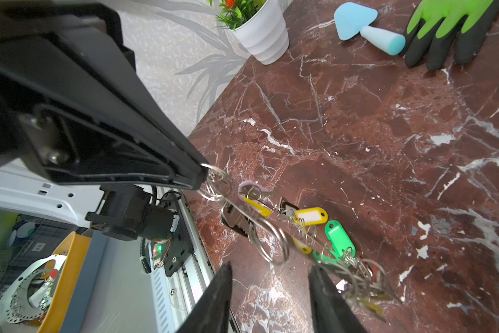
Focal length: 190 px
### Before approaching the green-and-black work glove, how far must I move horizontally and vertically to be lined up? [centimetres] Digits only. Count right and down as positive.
26.0, -14.5

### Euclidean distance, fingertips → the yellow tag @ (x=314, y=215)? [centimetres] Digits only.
17.2

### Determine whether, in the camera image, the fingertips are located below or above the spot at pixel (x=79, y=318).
above

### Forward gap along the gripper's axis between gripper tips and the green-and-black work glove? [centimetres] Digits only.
26.6

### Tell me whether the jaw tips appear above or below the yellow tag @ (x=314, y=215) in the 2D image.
below

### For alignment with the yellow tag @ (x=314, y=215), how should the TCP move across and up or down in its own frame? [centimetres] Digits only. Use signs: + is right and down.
6.3, 8.5

